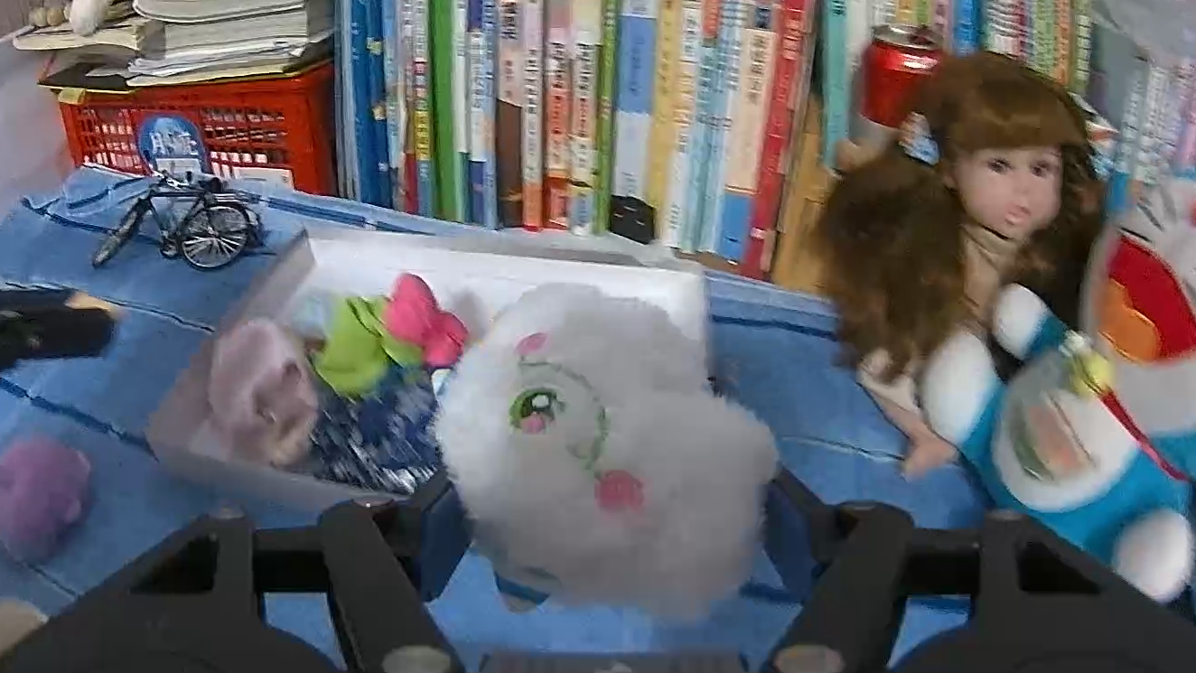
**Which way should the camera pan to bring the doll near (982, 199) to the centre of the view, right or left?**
right

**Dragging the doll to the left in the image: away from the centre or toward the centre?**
toward the centre

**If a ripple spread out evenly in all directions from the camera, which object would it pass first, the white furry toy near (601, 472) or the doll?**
the white furry toy

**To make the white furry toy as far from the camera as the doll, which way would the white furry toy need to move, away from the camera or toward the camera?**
away from the camera

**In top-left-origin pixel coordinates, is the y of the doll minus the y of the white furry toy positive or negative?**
negative

